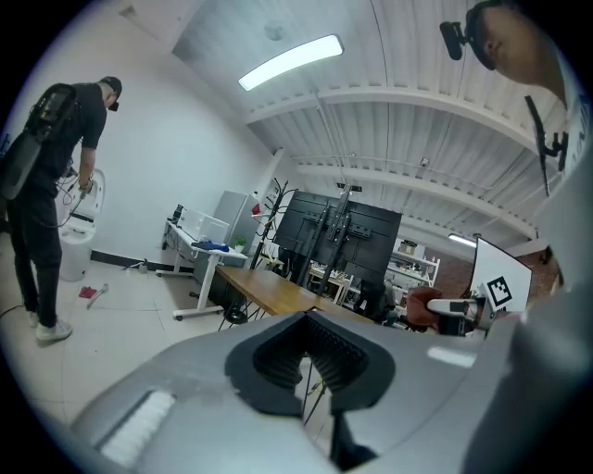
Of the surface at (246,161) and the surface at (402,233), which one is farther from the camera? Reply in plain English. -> Ranking the surface at (402,233) and the surface at (246,161) by depth, the farther comes out as the surface at (402,233).
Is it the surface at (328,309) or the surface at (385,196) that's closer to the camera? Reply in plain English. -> Between the surface at (328,309) and the surface at (385,196), the one more in the foreground is the surface at (328,309).
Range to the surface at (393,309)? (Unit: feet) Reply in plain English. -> Along the camera's viewing axis, the surface at (393,309) is 6.7 ft out.
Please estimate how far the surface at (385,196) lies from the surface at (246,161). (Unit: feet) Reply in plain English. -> The segment joining the surface at (385,196) and the surface at (246,161) has a length of 9.8 ft.
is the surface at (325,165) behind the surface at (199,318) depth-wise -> Yes
